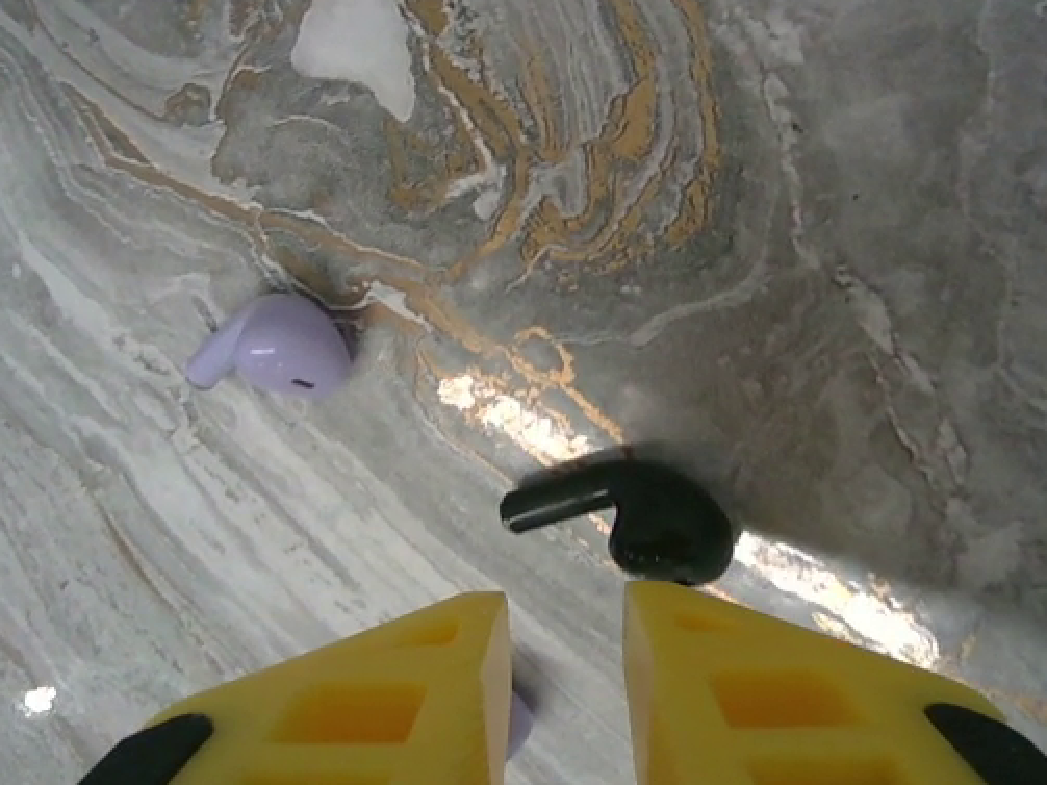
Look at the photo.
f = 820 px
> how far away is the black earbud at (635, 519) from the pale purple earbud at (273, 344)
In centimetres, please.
~5.7 cm.
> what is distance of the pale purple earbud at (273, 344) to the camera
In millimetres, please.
~117 mm.
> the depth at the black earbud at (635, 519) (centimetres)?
~10.6 cm.
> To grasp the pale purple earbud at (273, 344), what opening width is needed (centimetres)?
~1.4 cm.
